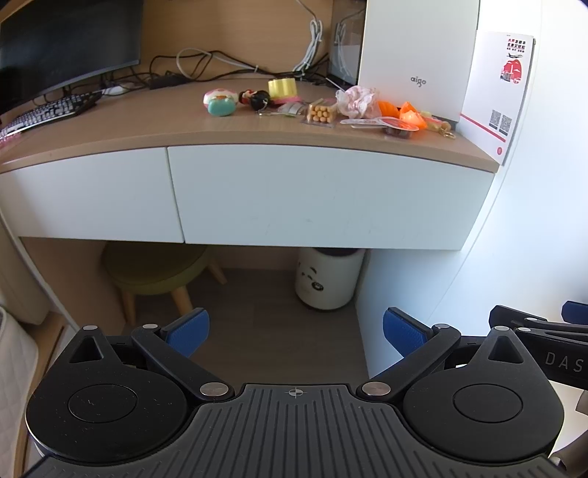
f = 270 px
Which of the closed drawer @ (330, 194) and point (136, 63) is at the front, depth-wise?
closed drawer @ (330, 194)
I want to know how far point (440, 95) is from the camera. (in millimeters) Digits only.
386
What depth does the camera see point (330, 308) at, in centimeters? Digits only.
107.6
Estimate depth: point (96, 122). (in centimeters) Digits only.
37.2
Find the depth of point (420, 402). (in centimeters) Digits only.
5.1
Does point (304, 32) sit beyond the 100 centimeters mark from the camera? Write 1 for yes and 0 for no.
0
